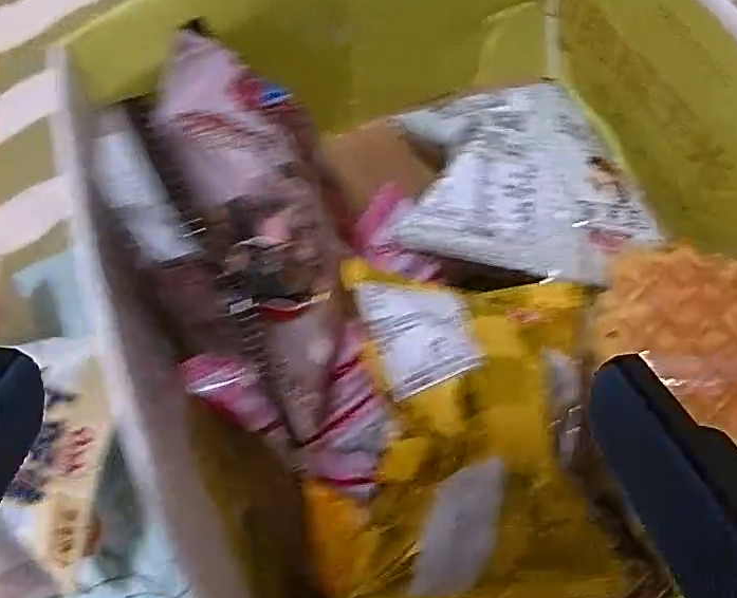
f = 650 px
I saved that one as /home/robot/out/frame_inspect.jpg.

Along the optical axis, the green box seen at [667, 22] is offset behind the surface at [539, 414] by 72 millimetres.
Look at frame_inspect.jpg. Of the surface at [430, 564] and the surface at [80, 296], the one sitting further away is the surface at [80, 296].
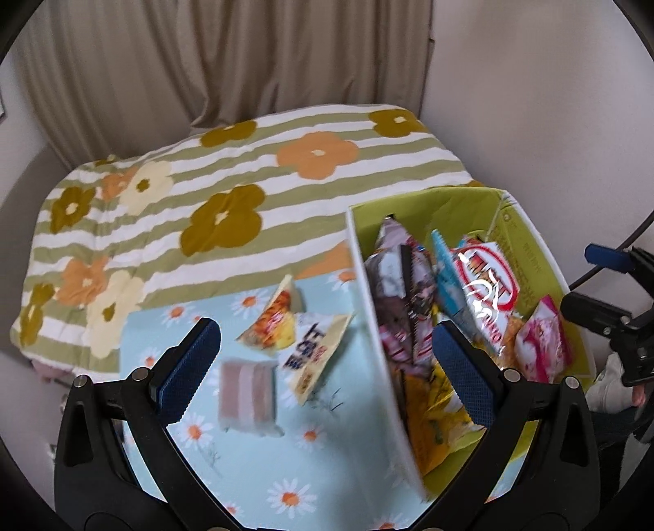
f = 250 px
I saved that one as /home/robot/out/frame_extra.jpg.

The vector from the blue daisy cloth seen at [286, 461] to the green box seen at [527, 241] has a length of 421 millimetres.
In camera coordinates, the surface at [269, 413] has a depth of 256 millimetres.
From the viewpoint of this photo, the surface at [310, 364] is 256 millimetres away.
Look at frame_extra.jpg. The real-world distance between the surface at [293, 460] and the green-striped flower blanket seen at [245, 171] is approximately 845 millimetres.
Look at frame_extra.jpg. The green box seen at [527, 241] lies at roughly 259 millimetres from the camera.
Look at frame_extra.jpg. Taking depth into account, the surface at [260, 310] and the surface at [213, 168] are 730 millimetres apart.
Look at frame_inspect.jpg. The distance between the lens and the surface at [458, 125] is 266 millimetres.
